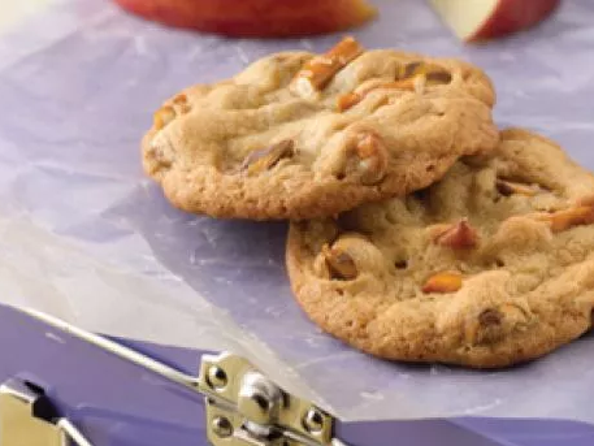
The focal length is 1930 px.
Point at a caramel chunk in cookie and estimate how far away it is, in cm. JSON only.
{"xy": [325, 66], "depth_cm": 41.2}
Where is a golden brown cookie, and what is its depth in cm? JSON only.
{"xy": [480, 262], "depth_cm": 36.7}
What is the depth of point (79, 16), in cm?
48.9
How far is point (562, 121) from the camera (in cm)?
43.7
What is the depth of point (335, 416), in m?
0.350
